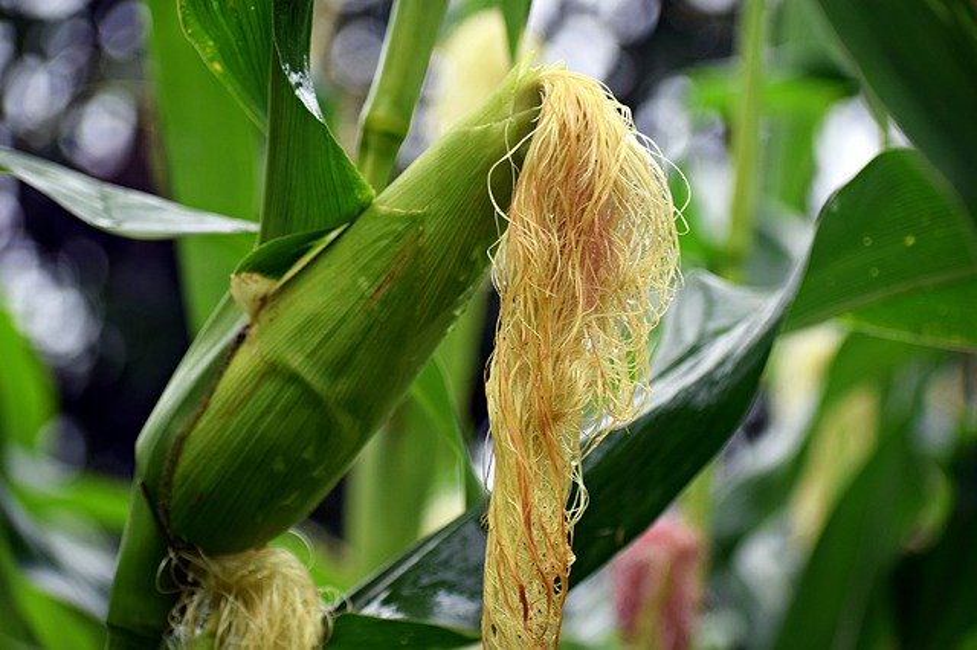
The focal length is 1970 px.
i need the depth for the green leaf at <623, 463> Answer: Its depth is about 0.707 meters.
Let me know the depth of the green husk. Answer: Roughly 0.646 meters from the viewpoint.
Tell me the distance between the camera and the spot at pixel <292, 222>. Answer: Looks like 0.678 meters.
